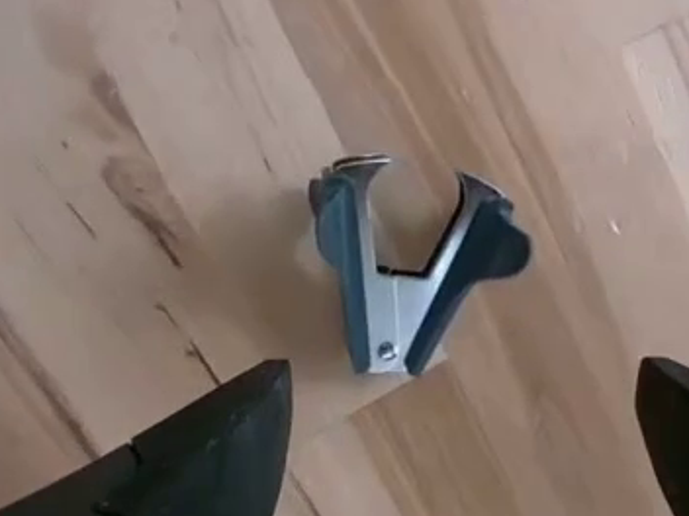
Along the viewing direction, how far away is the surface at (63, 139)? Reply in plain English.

Close to 16.1 cm.

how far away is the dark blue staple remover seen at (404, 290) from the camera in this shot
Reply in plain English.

About 15.7 cm from the camera.

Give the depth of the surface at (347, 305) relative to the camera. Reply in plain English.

Around 15.6 cm.

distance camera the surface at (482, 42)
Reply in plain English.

The camera is 17.8 cm from the surface at (482, 42).

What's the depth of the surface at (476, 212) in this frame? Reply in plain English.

I'd say 15.3 cm.

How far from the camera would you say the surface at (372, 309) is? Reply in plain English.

I'd estimate 15.5 cm.

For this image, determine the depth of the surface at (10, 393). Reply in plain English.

Close to 15.9 cm.

